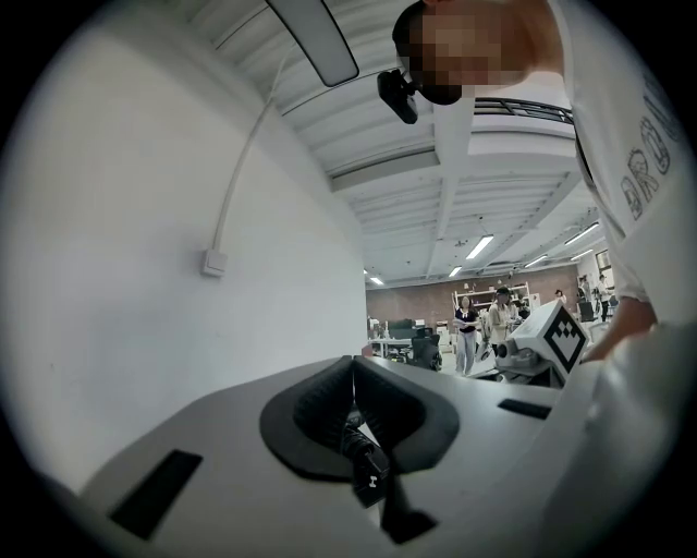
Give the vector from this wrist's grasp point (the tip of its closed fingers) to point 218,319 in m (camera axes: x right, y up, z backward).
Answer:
(-0.485, -0.103, -0.389)

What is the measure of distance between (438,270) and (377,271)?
1.791m

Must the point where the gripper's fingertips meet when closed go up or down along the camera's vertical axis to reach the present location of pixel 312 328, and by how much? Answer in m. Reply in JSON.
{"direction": "down", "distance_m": 0.288}

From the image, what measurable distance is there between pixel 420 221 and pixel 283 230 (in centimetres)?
237.6

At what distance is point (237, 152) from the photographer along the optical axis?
23.42 inches

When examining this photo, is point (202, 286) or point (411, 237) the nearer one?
point (202, 286)

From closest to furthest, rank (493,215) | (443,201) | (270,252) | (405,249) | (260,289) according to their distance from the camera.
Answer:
(260,289) < (270,252) < (443,201) < (493,215) < (405,249)

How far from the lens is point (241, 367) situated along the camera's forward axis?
54.3 centimetres

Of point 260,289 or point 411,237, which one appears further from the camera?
point 411,237

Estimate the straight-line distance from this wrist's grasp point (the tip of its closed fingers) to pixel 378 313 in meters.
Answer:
4.711

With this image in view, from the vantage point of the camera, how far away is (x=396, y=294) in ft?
15.171

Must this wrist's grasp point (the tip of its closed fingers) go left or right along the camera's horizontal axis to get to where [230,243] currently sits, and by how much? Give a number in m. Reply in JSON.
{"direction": "left", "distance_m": 0.491}

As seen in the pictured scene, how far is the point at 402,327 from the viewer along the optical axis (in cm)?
384.7

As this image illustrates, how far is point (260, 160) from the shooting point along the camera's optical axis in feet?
2.415

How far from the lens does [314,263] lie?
1.173 meters

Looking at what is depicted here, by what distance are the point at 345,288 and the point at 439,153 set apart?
155.4 cm

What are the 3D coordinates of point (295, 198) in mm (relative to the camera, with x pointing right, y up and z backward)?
(-364, 535, -1032)

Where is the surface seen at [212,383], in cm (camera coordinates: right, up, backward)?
(-47.8, -37.3, -41.9)

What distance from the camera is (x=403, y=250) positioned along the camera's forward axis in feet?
11.654

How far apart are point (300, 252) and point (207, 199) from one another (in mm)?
607

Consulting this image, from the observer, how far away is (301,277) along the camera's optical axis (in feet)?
3.310

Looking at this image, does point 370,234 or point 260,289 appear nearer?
point 260,289

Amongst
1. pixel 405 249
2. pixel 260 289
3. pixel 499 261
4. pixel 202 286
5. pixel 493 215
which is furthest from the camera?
pixel 499 261

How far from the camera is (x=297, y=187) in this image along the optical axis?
41.82 inches

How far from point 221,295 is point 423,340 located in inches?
111.92

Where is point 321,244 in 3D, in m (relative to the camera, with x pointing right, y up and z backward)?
(-0.221, 0.265, -1.311)

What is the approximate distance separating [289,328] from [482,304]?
564.8cm
